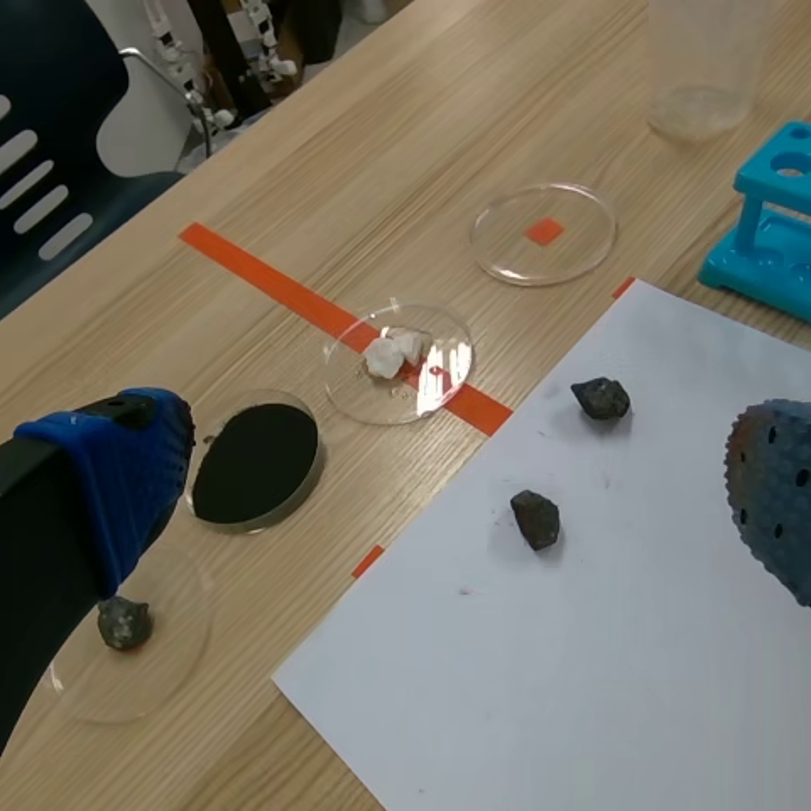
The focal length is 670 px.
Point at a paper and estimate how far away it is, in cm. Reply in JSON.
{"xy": [632, 674], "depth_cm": 27.4}
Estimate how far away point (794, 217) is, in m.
0.387
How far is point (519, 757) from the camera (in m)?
0.267
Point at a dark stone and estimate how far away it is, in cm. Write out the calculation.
Pixel: (124, 622)
Endpoints: (98, 624), (152, 624)
Apparent size = 152 - 98 = 54 px
Actual size: about 2.6 cm
Distance from the camera = focal length * actual size / apparent size = 670 * 2.6 / 54 = 32.3 cm
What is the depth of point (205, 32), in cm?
182.4
